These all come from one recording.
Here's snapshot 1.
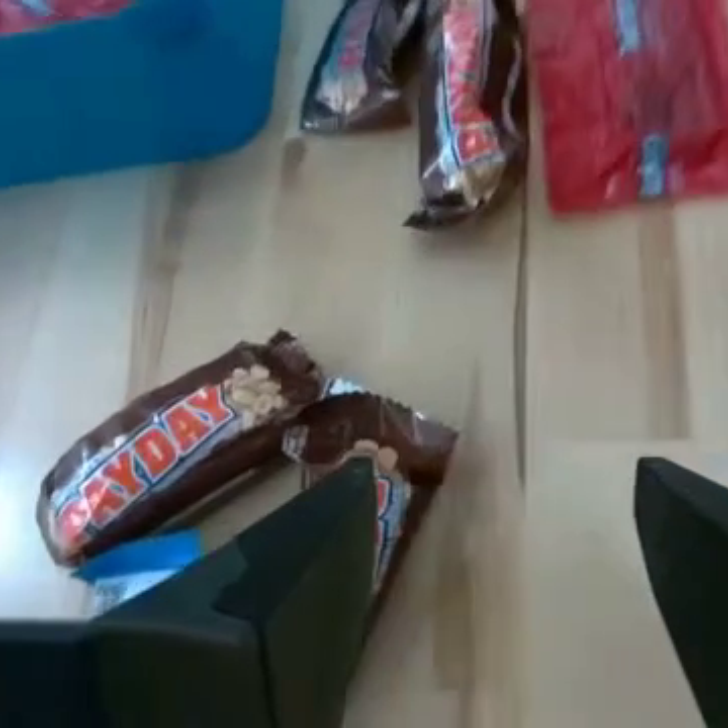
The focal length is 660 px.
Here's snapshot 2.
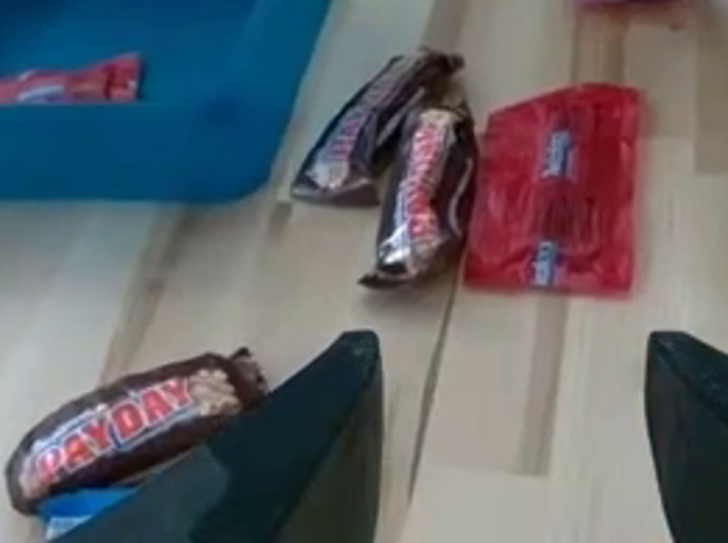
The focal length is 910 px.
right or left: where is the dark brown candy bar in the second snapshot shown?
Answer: left
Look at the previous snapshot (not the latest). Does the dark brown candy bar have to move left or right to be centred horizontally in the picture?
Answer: right
